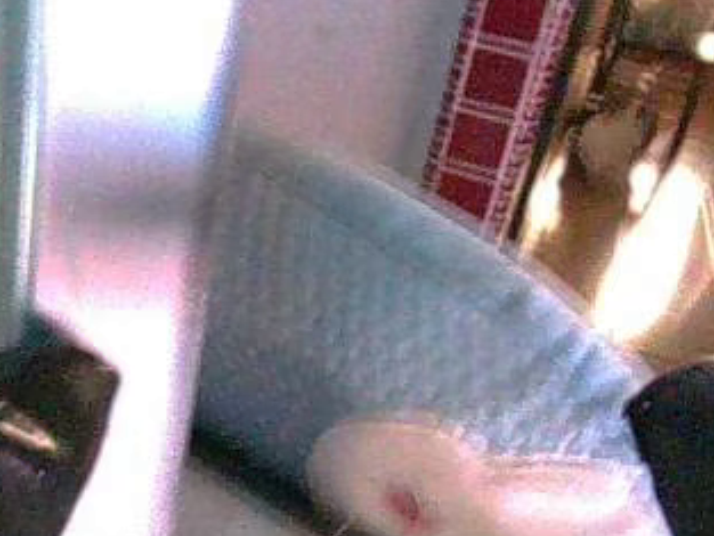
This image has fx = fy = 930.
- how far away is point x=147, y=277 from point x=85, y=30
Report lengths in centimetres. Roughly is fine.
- 3cm.
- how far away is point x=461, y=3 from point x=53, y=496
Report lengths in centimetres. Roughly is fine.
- 71cm.
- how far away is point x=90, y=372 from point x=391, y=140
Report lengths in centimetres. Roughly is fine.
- 73cm.
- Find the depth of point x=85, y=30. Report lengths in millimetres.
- 86mm.
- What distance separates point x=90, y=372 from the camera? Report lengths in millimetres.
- 88mm.
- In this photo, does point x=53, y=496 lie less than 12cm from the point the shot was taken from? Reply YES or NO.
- YES.
